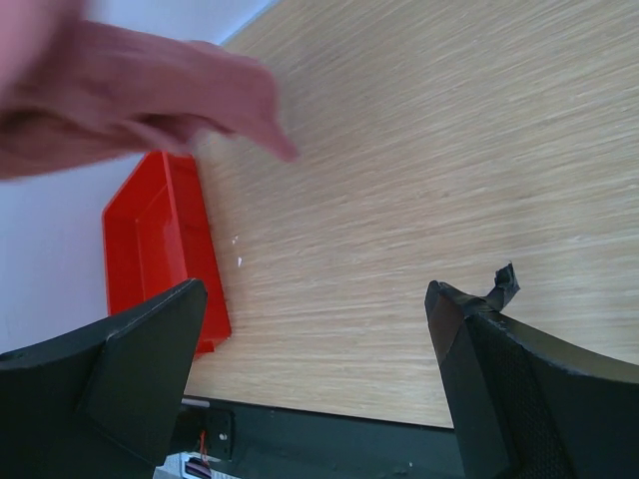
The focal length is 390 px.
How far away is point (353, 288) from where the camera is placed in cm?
50.0

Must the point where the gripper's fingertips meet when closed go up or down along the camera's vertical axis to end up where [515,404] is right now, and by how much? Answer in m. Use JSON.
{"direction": "down", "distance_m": 0.018}

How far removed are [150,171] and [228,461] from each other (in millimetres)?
582

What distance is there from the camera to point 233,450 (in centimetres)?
59.4

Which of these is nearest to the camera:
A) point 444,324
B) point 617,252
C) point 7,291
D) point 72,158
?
point 444,324

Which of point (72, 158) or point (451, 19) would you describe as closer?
point (72, 158)

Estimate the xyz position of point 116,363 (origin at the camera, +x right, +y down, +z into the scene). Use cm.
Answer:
(-4.5, 2.8, 8.6)

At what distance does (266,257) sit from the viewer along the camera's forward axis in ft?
2.03

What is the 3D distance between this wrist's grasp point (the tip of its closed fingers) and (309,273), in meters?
0.41

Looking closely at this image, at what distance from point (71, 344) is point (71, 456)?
21 mm

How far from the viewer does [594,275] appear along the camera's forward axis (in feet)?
1.10

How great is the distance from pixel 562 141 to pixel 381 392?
32.6cm

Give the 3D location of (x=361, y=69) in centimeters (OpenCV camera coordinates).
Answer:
(5.7, -23.9, 54.8)

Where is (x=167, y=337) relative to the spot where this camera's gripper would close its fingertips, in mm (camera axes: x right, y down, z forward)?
(-42, 11, -36)

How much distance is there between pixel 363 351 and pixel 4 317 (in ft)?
2.29

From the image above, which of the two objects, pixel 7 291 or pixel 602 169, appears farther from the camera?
pixel 7 291

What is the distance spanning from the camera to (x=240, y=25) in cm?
80.9

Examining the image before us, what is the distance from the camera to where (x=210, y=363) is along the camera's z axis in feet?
2.21

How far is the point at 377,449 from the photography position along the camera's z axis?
0.44 m

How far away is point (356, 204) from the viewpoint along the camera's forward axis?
51.8 centimetres

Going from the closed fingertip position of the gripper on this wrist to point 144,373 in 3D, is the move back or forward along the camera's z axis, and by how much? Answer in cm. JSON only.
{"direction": "back", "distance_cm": 5.0}

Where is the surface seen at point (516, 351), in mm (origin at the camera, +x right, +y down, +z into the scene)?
(42, 24, 83)

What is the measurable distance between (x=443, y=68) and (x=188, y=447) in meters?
0.66

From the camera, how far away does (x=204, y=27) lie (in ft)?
2.67

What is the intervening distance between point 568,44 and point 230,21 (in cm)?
65.8

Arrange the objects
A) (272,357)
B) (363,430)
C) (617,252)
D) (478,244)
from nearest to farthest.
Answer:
(617,252) → (478,244) → (363,430) → (272,357)

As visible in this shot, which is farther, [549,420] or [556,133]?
[556,133]
